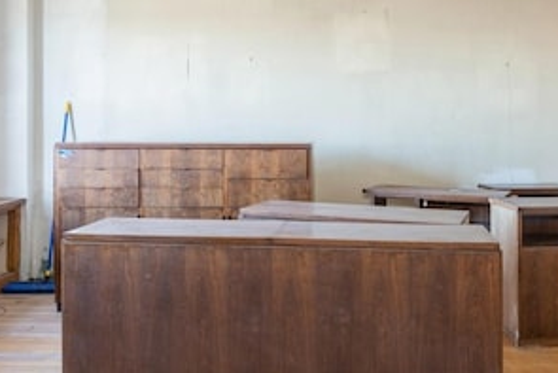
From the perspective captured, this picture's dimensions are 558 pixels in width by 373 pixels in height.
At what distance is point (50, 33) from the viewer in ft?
15.1

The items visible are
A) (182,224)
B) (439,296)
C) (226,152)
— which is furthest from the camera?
(226,152)

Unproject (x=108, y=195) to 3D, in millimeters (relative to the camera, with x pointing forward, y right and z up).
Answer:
(4074, -1244, -48)

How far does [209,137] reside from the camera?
458 centimetres

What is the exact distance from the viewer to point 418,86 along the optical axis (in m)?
4.35

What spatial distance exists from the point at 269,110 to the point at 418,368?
2.80 meters

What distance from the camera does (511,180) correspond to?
4.37 meters

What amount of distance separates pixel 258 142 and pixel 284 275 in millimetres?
2199

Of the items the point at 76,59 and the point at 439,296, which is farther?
the point at 76,59

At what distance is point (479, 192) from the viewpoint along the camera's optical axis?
13.1 feet

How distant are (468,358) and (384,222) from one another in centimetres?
72

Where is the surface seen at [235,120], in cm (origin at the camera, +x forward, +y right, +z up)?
(453, -35, 58)

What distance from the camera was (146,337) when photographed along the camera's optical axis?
7.72 feet

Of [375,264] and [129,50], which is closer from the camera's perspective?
[375,264]

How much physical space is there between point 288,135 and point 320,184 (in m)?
0.51

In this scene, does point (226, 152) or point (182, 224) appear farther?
point (226, 152)

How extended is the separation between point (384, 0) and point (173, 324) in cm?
321

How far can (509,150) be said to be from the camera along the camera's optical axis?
433 cm

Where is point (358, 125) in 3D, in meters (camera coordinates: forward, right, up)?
(4.45, 0.70, 0.53)

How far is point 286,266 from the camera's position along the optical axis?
2.20m

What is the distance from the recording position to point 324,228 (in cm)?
239

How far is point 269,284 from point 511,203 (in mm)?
1737

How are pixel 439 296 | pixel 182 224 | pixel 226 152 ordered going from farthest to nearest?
pixel 226 152 > pixel 182 224 > pixel 439 296
